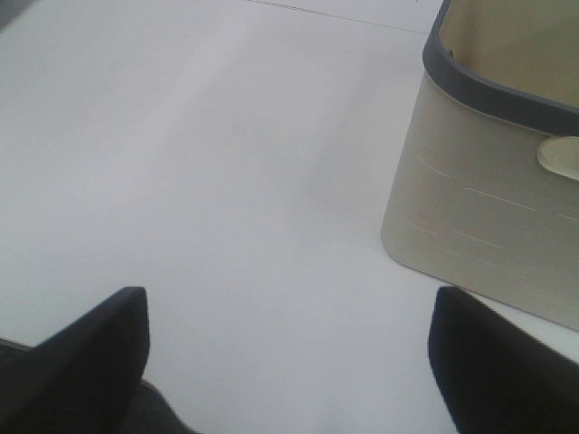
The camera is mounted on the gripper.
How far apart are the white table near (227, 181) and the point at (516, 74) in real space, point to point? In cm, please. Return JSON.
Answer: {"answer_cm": 31.0}
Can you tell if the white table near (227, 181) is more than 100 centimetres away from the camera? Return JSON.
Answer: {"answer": false}
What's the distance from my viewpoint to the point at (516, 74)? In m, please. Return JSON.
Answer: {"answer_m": 0.456}
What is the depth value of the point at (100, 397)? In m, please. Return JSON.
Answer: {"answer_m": 0.093}
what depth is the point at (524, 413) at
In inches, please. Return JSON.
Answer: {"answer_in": 3.1}
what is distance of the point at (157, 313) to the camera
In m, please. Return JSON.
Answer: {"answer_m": 0.377}
